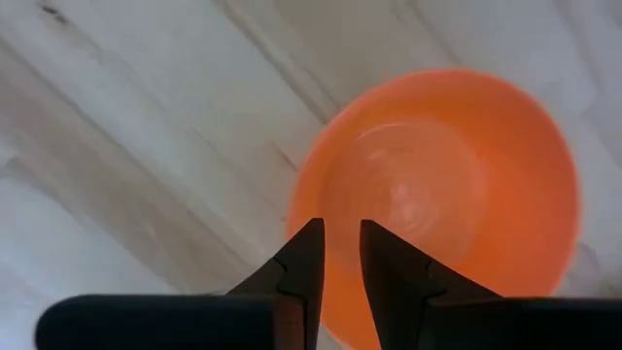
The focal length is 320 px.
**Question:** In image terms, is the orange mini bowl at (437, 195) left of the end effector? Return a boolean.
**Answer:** false

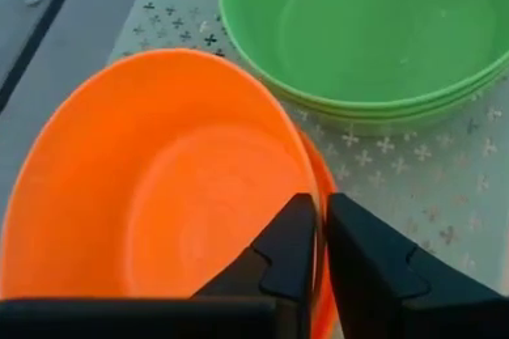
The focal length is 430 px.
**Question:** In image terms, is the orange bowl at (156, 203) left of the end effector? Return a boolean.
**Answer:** true

